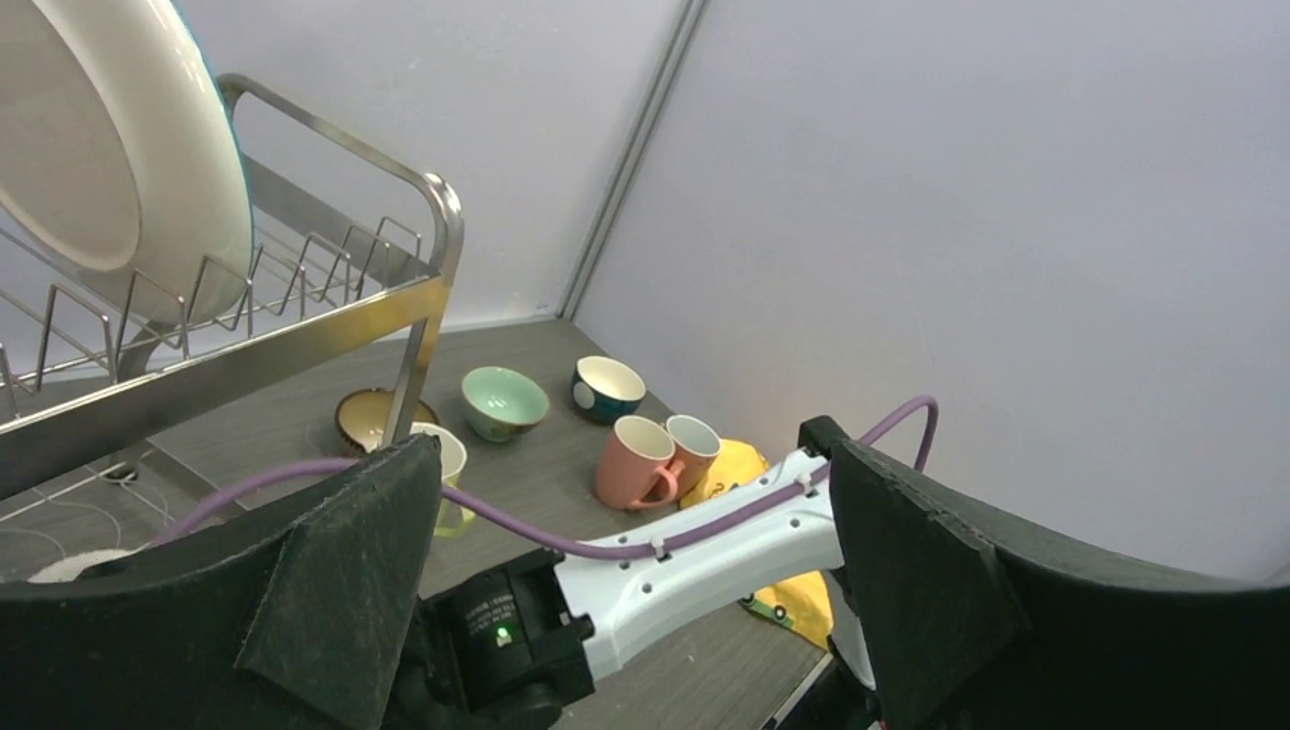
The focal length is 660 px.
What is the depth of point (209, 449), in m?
0.672
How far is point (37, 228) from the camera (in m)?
0.307
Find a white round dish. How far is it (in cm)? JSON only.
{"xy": [122, 178], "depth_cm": 26.8}
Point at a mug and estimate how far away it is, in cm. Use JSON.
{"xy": [638, 470], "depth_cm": 80.7}
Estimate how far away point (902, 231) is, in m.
0.880
